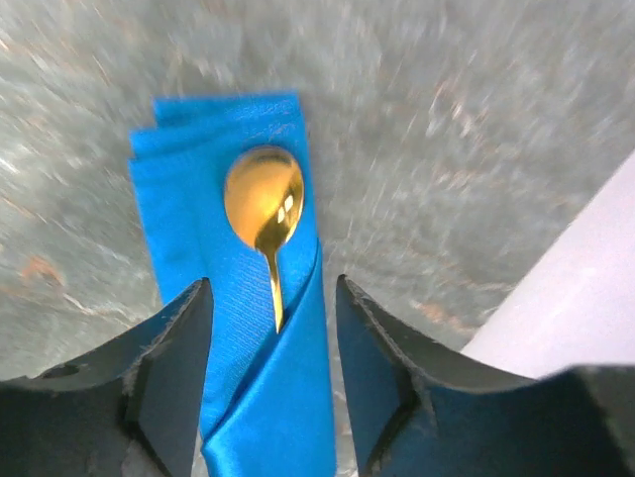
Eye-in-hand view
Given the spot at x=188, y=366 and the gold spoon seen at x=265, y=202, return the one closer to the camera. The spot at x=188, y=366.
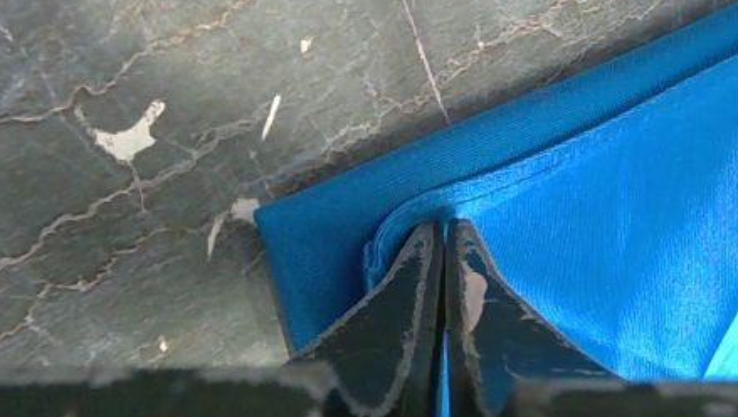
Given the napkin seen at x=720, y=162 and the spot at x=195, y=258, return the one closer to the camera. The spot at x=195, y=258.
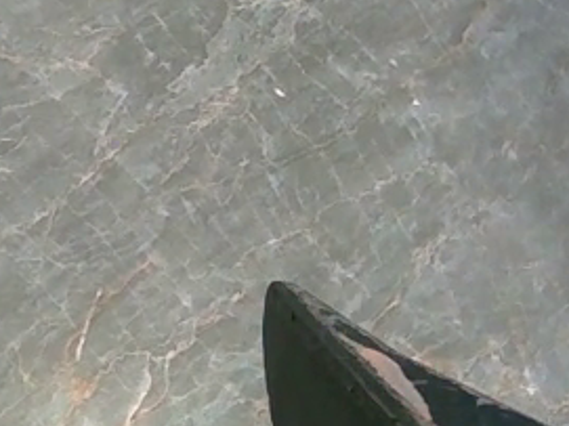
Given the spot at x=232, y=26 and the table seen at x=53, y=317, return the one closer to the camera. The table seen at x=53, y=317.
